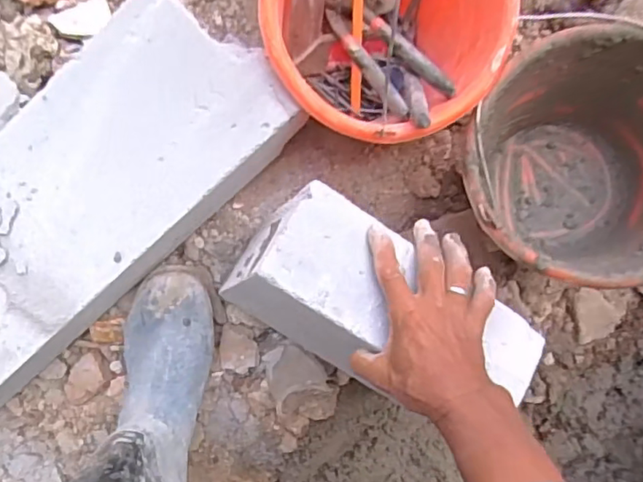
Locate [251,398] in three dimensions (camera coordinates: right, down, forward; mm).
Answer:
(-92, 204, 706)

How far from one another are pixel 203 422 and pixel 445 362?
0.384 metres

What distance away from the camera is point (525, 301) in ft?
2.505

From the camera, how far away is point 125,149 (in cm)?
56.0

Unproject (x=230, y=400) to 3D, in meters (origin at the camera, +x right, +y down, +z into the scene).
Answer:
(-0.119, 0.207, 0.705)

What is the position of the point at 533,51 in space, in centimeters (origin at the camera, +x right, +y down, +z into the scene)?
(19.1, -17.2, 58.6)

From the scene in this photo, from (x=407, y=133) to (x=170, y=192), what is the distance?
0.760ft

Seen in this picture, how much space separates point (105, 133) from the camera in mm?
559

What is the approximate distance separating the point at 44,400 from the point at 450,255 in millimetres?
530

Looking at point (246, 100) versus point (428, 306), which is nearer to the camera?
point (428, 306)

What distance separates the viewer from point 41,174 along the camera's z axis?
56.1 cm

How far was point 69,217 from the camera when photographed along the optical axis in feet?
1.834

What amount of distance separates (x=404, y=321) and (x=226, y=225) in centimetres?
29.0

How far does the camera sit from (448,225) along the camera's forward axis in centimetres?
73.0

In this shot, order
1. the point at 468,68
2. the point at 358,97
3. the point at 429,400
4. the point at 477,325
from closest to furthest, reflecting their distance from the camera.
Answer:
1. the point at 429,400
2. the point at 477,325
3. the point at 468,68
4. the point at 358,97

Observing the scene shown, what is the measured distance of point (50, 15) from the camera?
2.264ft

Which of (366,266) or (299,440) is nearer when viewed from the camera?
(366,266)

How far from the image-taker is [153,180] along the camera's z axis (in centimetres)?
56.2

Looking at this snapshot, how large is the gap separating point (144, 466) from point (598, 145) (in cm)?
60.3

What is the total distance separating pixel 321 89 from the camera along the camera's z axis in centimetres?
67.9

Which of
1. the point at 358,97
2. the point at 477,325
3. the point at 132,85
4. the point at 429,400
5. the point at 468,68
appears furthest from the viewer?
the point at 358,97

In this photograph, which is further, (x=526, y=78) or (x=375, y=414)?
(x=375, y=414)

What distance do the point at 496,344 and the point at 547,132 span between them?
0.305 meters
